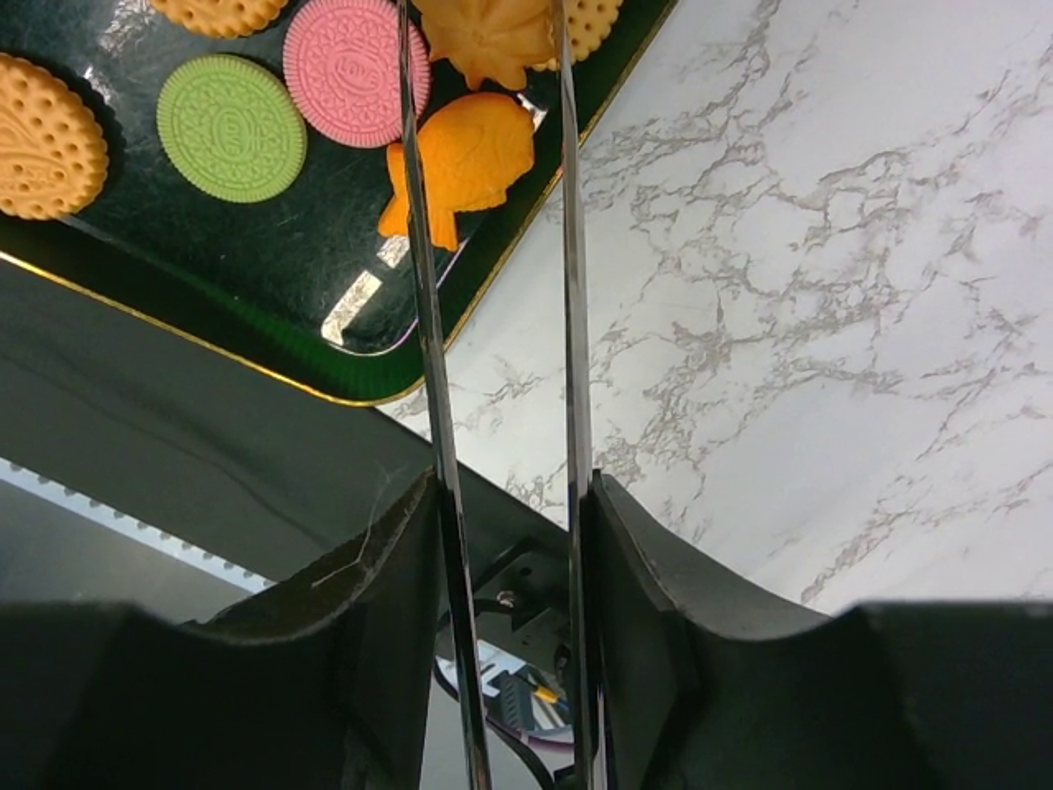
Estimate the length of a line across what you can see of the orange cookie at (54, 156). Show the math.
Real size ≈ 4.3 cm
Edges: (54, 76), (54, 218)
Size in the image = 218 - 76 = 142 px
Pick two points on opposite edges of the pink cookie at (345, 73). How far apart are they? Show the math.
Real size ≈ 3.4 cm
Edges: (285, 75), (397, 72)
Size in the image = √((397 - 285)² + (75 - 72)²) = 112 px
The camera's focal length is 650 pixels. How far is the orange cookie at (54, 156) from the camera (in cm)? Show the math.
Distance = focal length · real size / size in the image = 650 · 4.3 / 142 = 19.7 cm
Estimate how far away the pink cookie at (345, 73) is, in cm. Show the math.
Distance = focal length · real size / size in the image = 650 · 3.4 / 112 = 19.7 cm
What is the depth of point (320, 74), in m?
0.196
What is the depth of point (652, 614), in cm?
7.4
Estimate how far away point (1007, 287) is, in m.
0.278
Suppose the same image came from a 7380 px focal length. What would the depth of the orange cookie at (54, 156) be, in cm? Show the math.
Distance = focal length · real size / size in the image = 7380 · 4.3 / 142 = 223.5 cm
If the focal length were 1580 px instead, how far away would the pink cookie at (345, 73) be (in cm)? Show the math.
Distance = focal length · real size / size in the image = 1580 · 3.4 / 112 = 48.0 cm
